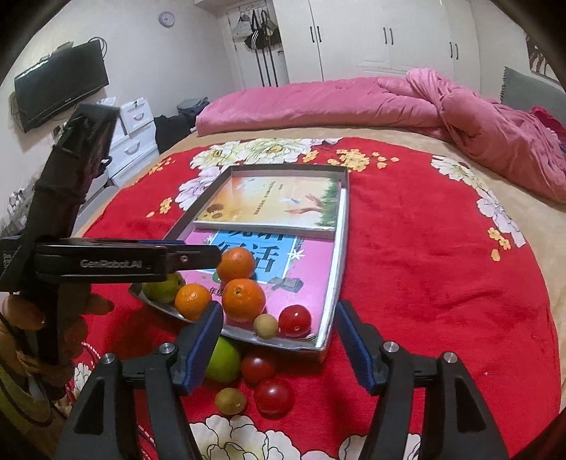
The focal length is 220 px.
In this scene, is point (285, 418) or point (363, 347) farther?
point (285, 418)

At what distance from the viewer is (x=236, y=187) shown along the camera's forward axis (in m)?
0.38

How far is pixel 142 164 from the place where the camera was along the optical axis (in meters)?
1.23

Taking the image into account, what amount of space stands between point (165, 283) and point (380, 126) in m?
0.73

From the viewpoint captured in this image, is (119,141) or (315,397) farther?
(119,141)

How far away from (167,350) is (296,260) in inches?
7.51

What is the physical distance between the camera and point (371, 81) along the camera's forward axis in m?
0.83

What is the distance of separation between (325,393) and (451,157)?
59.3 centimetres

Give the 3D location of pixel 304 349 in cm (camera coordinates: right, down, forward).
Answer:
(1.7, 7.4, 14.6)

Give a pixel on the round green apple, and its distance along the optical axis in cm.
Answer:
[223, 359], 15.3 cm

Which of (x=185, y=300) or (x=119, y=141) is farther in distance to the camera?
(x=119, y=141)

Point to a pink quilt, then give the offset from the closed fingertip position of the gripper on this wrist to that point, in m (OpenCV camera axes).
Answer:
[354, 103], offset (0.239, -0.506, 0.433)

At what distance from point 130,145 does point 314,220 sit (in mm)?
1513

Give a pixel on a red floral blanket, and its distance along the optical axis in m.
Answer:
(442,283), 0.187 m

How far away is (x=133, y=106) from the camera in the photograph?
1.01 meters

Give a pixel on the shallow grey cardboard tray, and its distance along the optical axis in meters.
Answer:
(341, 244), 0.212 meters

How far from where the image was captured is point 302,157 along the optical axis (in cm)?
42.7

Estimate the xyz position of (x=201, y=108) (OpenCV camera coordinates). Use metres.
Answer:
(-0.795, -1.404, 1.761)

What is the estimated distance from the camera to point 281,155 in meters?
0.45

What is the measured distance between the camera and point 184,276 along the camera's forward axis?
253 mm

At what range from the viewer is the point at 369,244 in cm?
24.3
